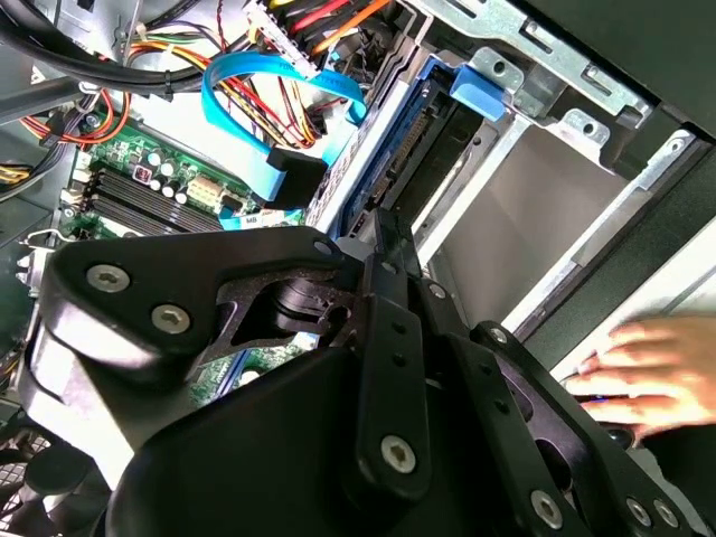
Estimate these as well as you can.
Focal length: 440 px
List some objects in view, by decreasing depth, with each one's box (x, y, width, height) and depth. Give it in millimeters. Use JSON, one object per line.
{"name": "multicolored wire bundle", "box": [20, 90, 111, 55], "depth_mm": 269}
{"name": "multicolored wire bundle", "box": [130, 40, 187, 109], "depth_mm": 247}
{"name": "black cable", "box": [358, 16, 36, 32], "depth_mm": 230}
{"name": "black cable", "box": [227, 36, 29, 17], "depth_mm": 218}
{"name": "black cable", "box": [0, 0, 201, 94], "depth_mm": 171}
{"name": "blue flat cable", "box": [201, 51, 166, 149], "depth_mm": 101}

